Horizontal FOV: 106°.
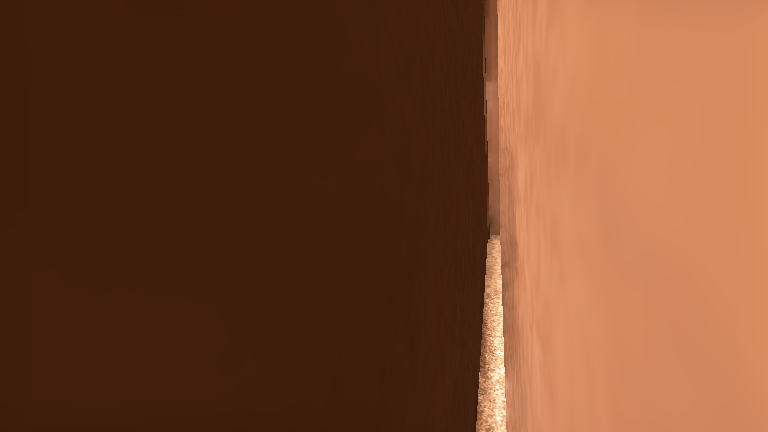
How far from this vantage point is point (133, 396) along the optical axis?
0.317ft

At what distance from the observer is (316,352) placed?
0.193m

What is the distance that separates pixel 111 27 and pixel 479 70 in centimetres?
251.2

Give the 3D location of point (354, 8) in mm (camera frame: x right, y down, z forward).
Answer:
(-26, -181, 253)

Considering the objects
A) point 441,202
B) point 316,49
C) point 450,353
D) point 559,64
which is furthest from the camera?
point 450,353

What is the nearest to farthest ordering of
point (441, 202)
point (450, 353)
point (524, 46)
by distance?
point (524, 46) → point (441, 202) → point (450, 353)

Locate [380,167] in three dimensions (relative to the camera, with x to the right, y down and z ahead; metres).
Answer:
(-0.004, -0.051, 0.304)

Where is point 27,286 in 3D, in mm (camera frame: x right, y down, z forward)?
(-92, 18, 75)

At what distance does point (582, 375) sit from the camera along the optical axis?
0.099m

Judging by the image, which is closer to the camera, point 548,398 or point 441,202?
point 548,398

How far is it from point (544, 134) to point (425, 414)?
0.479m

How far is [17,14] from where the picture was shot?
0.244 ft

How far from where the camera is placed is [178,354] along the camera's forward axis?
0.110m

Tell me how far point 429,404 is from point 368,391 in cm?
29.7

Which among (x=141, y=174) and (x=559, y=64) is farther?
(x=559, y=64)

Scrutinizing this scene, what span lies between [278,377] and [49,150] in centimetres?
13.8

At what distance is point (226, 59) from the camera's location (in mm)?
132

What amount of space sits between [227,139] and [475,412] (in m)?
1.707

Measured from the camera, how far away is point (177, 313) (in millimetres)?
110

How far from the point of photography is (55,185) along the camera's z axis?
0.263ft

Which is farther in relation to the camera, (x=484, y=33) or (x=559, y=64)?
(x=484, y=33)

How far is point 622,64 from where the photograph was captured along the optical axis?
0.211 ft
